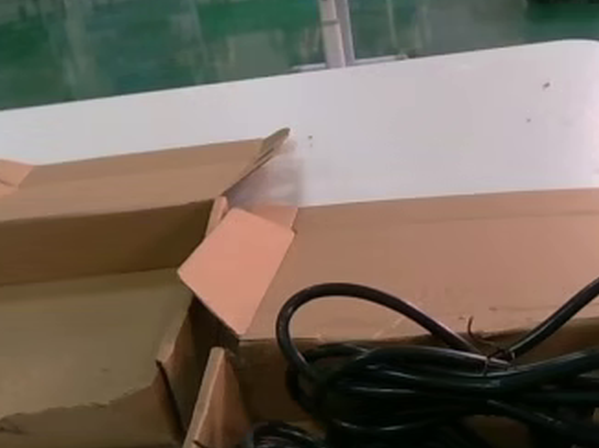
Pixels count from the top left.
Input: I'm trying to figure out if the spot at pixel [41, 52] or the spot at pixel [493, 313] is closer to the camera. Which? Reply in plain English.
Output: The closer one is the spot at pixel [493, 313].
Input: I'm trying to figure out if the spot at pixel [546, 4] or the spot at pixel [302, 17] is closer to the camera. Which? Reply in plain English.
Output: The closer one is the spot at pixel [546, 4].
Input: I'm trying to figure out if the spot at pixel [408, 54] or the spot at pixel [458, 344] is closer to the camera. Which? Reply in plain English.
Output: The closer one is the spot at pixel [458, 344].
Input: I'd like the distance from the camera to the spot at pixel [375, 39]. Reply in plain English.
Output: Depth: 3.12m.
Input: Estimate the true distance between the spot at pixel [546, 4] and the spot at pixel [41, 52]. Reply in plain English.
Output: Close to 2.59m.
